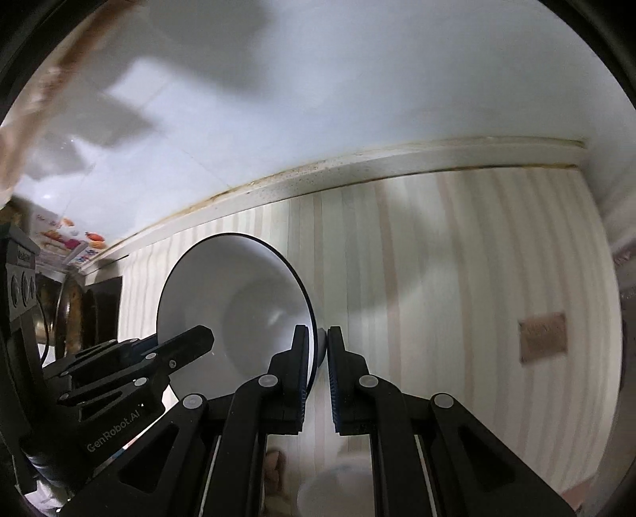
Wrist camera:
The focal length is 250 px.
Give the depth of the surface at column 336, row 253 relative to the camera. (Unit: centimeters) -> 30.8 cm
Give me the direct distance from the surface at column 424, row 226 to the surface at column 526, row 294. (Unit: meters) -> 0.154 m
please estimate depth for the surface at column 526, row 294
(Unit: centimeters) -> 20.7 cm
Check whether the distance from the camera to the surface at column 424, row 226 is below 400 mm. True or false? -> True
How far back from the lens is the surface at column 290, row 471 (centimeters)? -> 24.4 cm
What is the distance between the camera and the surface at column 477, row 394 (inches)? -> 7.9 in
